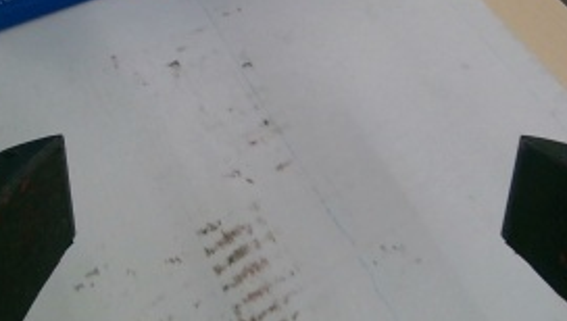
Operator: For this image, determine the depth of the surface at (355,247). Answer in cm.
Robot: Estimated at 27.7 centimetres.
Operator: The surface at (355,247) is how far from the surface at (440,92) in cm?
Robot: The distance is about 13.2 centimetres.
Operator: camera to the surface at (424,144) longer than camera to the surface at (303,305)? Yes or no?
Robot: yes
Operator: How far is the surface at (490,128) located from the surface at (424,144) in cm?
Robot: Straight line: 5.1 centimetres.
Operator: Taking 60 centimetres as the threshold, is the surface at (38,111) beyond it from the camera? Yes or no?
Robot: no
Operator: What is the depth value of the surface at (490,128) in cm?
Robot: I'd say 32.3 centimetres.
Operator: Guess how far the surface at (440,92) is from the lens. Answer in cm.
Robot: 32.9 centimetres or so.
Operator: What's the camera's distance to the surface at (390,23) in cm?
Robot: It's 34.8 centimetres away.
